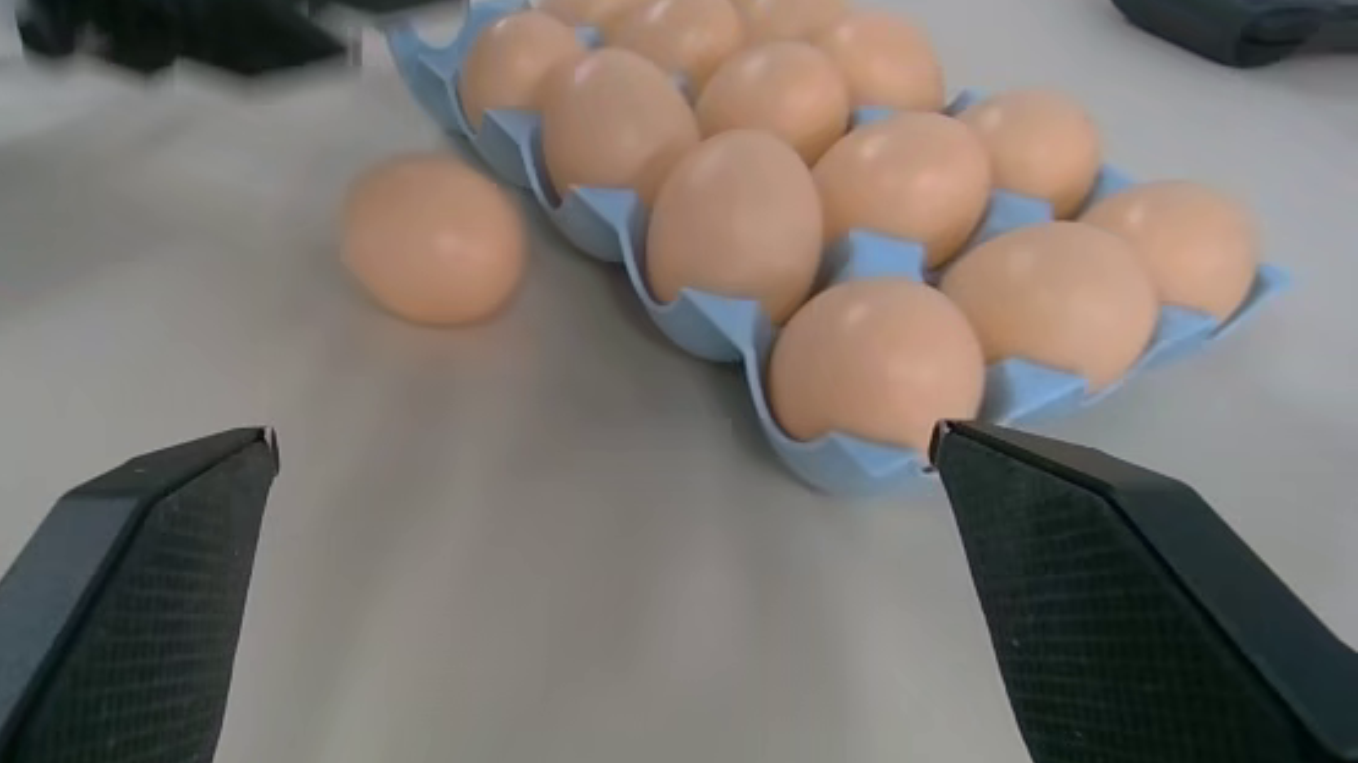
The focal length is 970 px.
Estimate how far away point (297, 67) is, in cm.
21.4
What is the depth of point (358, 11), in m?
0.280
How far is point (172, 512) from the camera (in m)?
0.077
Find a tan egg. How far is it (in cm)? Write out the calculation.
Pixel: (877, 360)
Endpoints: (774, 351), (984, 373)
Apparent size = √((984 - 774)² + (373 - 351)²) = 211 px
Physical size ≈ 4.1 cm
Depth = focal length × physical size / apparent size = 970 × 4.1 / 211 = 18.8 cm
